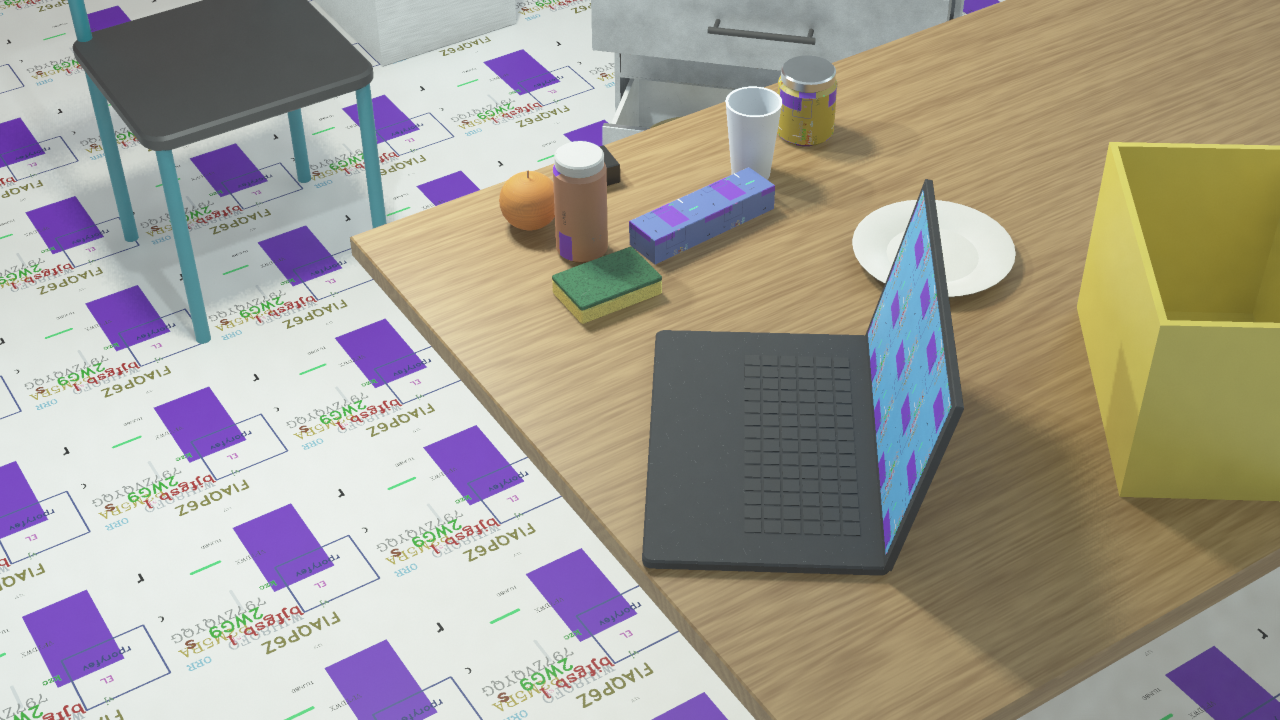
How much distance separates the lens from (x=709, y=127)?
2.279 m

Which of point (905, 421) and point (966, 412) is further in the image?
point (966, 412)

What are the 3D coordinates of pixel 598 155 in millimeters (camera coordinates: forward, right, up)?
(1993, -46, 228)

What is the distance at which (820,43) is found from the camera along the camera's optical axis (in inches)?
108.54

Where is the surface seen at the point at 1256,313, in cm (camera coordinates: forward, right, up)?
(197.0, 68.0, 5.1)

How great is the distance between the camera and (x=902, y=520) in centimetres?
165.0

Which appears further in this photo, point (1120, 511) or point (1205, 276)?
point (1205, 276)

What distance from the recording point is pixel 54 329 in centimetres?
338.8

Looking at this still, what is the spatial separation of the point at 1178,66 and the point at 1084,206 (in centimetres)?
36.9

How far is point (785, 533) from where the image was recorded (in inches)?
67.62

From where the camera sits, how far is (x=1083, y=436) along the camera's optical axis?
1.837 m

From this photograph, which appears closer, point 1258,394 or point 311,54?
point 1258,394

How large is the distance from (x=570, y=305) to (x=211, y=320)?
160.2 centimetres

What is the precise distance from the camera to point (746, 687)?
5.223 feet

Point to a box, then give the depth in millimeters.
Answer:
(701, 215), 2074 millimeters

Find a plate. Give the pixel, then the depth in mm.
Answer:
(963, 242), 2084 mm

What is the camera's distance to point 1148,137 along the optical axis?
2257mm

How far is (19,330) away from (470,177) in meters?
0.960

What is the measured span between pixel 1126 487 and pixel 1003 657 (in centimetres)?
25.4
